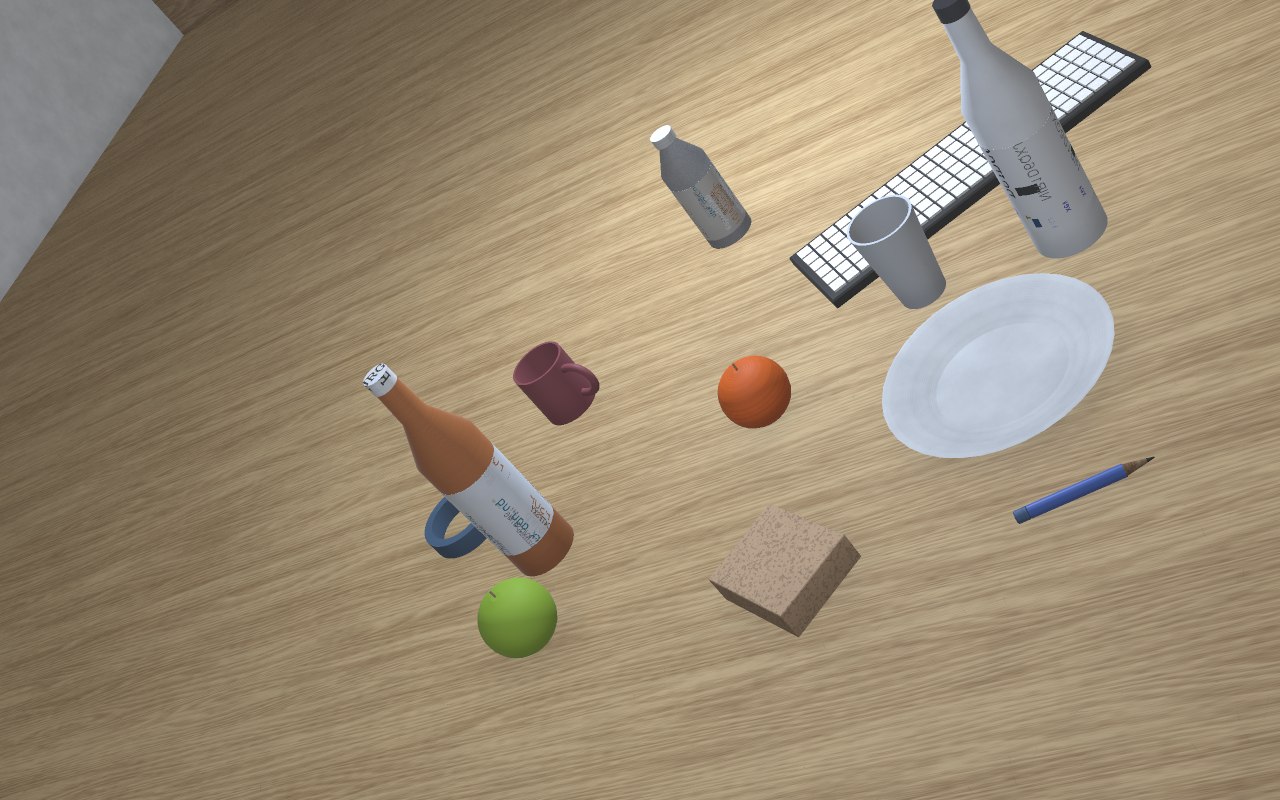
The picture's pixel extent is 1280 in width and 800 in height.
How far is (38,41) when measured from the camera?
4003 millimetres

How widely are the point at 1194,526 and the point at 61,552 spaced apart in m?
1.864

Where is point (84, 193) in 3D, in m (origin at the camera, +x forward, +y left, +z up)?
(3.881, 1.525, 0.567)

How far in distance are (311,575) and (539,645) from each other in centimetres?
51.0

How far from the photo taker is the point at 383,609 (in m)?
1.698

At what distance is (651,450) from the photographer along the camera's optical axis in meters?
1.608

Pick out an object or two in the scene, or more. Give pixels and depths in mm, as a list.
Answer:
- bottle (477, 478): 1482 mm
- marker (1078, 490): 1205 mm

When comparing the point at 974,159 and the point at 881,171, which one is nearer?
the point at 974,159

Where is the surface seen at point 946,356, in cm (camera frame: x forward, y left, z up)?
(142.2, -30.8, 4.4)

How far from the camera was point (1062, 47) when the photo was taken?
1659mm

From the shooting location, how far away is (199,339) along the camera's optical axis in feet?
8.677

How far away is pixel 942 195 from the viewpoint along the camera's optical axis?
5.220 feet

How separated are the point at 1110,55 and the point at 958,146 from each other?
0.192m

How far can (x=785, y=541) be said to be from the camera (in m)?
1.330

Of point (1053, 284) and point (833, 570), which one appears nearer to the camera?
point (833, 570)

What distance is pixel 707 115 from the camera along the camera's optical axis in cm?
208.7

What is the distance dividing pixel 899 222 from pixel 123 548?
1372 mm

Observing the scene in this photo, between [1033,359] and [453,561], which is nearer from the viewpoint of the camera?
[1033,359]
